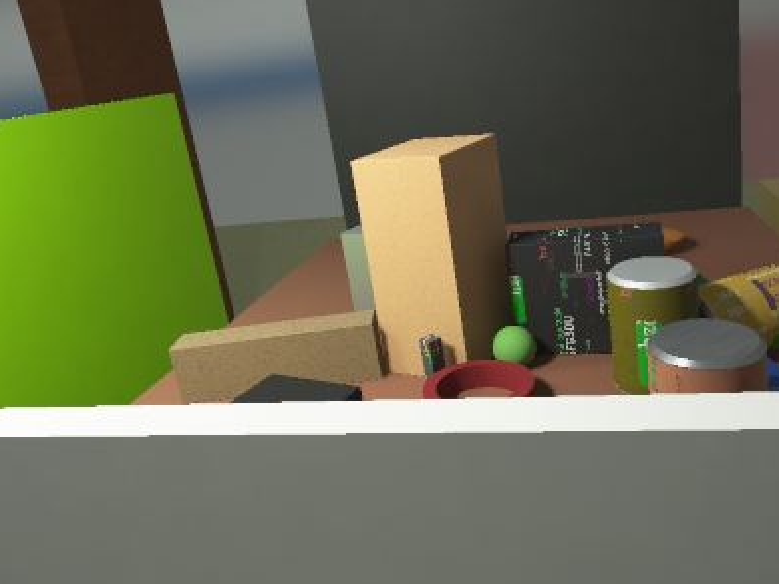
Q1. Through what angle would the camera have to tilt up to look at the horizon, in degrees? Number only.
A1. 19

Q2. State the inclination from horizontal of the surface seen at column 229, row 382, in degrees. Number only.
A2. 90

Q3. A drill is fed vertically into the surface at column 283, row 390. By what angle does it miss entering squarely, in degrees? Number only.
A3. 0

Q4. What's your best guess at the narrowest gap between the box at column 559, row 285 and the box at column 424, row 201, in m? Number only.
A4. 0.009

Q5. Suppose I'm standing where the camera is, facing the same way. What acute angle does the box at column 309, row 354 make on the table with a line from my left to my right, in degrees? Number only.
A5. 4

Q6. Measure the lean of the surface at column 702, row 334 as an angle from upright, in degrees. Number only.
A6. 90

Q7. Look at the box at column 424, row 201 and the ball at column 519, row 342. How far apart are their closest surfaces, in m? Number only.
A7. 0.009

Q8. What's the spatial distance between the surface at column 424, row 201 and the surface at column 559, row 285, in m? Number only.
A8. 0.162

